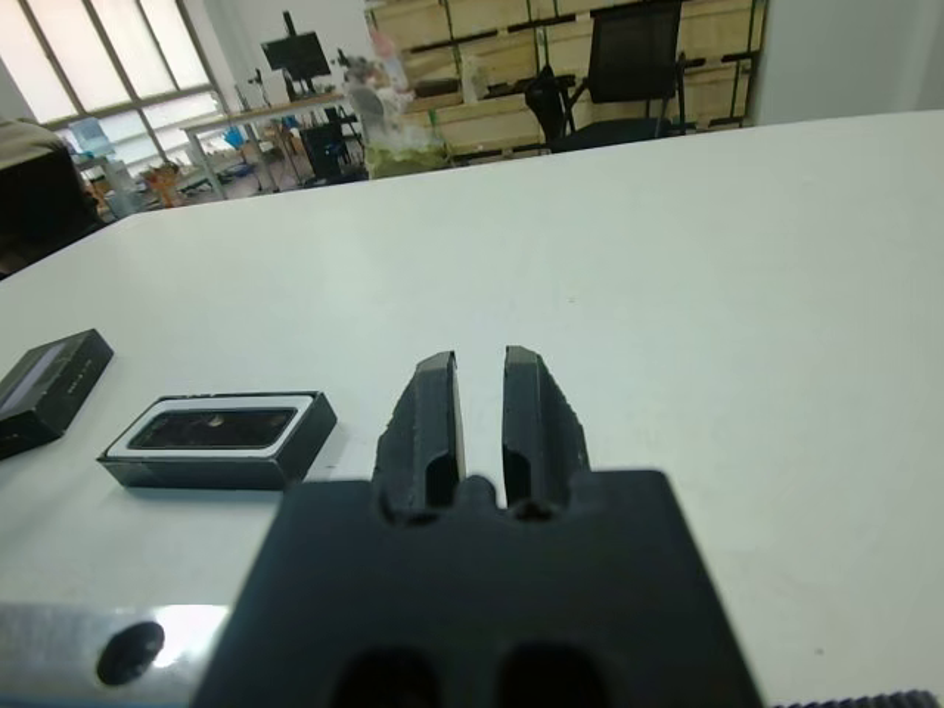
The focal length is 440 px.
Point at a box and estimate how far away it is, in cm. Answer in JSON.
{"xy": [227, 441], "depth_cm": 21.1}
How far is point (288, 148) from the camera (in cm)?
365.1
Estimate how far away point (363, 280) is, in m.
0.396
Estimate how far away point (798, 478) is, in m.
0.164
